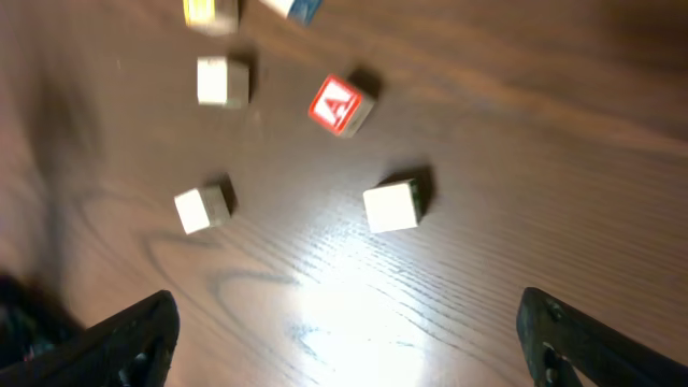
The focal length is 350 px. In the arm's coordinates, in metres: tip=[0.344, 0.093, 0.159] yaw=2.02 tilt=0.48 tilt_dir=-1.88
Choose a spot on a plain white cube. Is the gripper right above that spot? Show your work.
Plain white cube: at (390, 200)
Spot straight below the gripper: (422, 220)
Gap right in the image ≈ -0.019 m
Gap up in the image ≈ 0.015 m
Image right, in the arm's axes = (cos(yaw), sin(yaw)) = (cos(2.02), sin(2.02)) = (-0.434, 0.901)
Image up, in the arm's axes = (-sin(yaw), cos(yaw)) = (-0.901, -0.434)
Move = gap right × image right + gap up × image up = -0.019 × (-0.434, 0.901) + 0.015 × (-0.901, -0.434) = (-0.005, -0.024) m
Target = tip + move = (0.344, 0.093) + (-0.005, -0.024) = (0.339, 0.069) m
Length of the move = √((-0.005)² + (-0.024)²) = 0.025 m
Lined up (within 0.02 m)? 0.025 ≥ 0.02, so no
